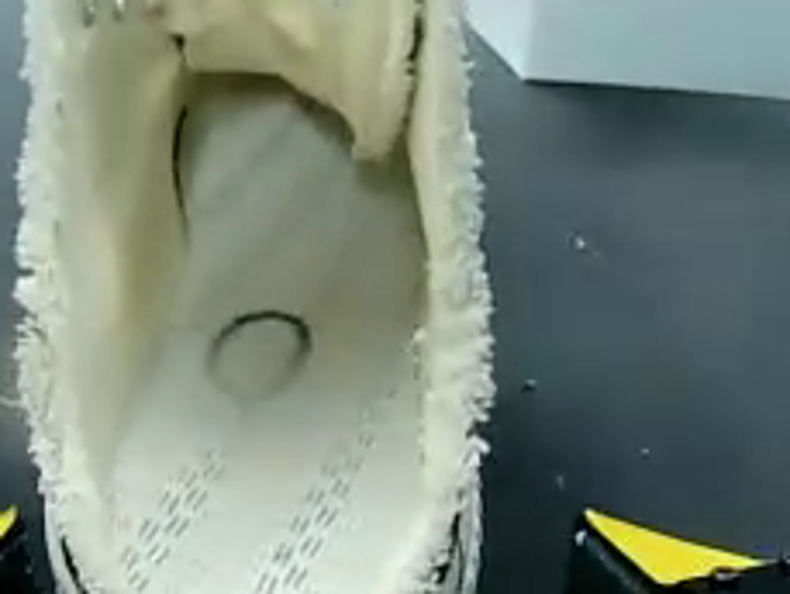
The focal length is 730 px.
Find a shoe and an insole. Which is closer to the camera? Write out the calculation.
Shoe: at (253, 274), depth: about 19.2 cm
Insole: at (270, 505), depth: about 13.2 cm
Depths: 13.2 < 19.2
Closer: insole
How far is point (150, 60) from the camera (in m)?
0.179
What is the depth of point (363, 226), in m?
0.211
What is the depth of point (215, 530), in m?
0.127
